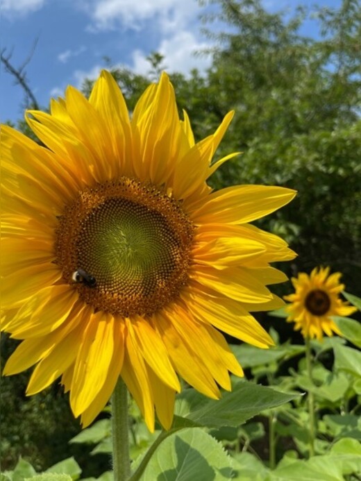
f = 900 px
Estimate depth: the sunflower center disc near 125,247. 735 mm
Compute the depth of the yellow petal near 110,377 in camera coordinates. 665 mm
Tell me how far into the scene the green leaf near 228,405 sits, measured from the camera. 701 mm
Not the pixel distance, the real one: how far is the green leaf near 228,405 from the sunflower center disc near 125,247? 151 mm
